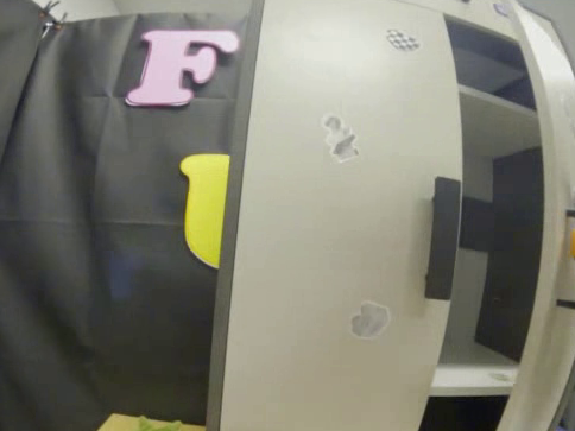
### Q: distance between the point at [276, 25] and the point at [152, 187] (centimeters)? A rough figure will do. Number only.
61

### the camera and the point at [195, 135] less than 70 cm apart?
No.

### How far off is the point at [415, 35] from whoever took this picture (centimeters)? A rough figure will do. Number only.
48

### Checking: how far is the point at [51, 62] from my camera right now (centimeters)? A rough figure will do. Number only.
91

### How far back from the lens is the point at [70, 37] (centimeters)? A rough figure will do. Number only.
97

